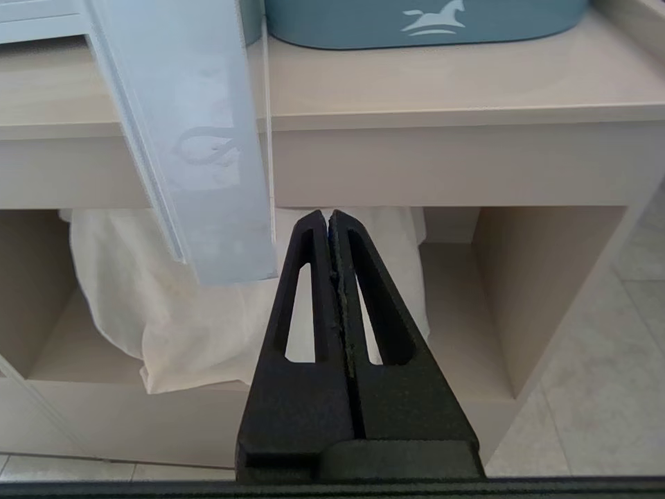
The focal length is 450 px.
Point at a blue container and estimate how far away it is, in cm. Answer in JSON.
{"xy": [339, 25], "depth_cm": 42.2}
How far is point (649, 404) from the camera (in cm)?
107.5
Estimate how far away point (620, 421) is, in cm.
105.5
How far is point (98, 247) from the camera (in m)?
0.646
